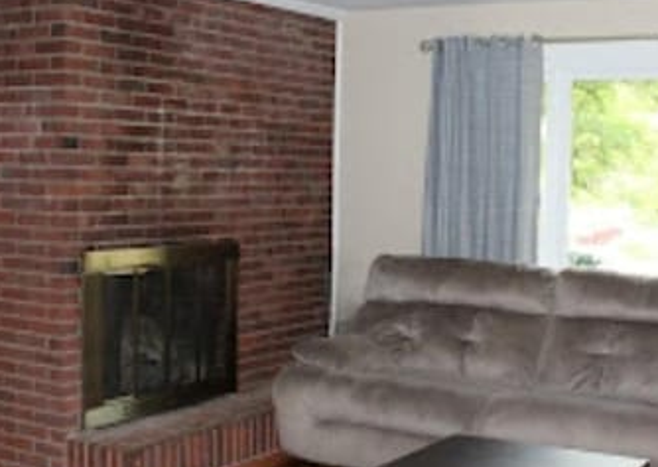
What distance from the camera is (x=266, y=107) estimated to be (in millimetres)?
5635

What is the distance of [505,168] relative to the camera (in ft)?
18.5

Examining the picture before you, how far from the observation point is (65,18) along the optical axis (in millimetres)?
4464

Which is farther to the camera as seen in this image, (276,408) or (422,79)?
(422,79)

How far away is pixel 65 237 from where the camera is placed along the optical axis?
453 centimetres

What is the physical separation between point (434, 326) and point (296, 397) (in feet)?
2.40

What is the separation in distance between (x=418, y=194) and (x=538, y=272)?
1.09 m

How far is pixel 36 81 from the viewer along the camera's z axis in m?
4.54

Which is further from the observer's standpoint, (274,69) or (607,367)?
(274,69)

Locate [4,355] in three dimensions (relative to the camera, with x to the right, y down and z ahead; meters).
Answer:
(-1.32, 0.50, 4.71)

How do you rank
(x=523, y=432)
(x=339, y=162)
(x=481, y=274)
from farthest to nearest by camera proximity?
1. (x=339, y=162)
2. (x=481, y=274)
3. (x=523, y=432)

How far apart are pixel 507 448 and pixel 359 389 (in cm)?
105

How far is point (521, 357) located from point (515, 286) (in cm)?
35

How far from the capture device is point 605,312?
191 inches

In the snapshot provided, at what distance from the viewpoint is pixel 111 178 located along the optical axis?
4671mm

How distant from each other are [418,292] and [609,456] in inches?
64.7

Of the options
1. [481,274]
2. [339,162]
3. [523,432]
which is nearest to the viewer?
[523,432]

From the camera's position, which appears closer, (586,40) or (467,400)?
(467,400)

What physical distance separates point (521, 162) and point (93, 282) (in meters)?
2.21

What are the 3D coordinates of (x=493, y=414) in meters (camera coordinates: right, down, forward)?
(0.65, 0.72, 4.46)

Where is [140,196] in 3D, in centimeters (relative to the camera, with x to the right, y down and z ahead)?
(-78, -15, 484)

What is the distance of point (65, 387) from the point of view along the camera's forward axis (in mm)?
4575

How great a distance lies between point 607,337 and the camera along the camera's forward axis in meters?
4.80
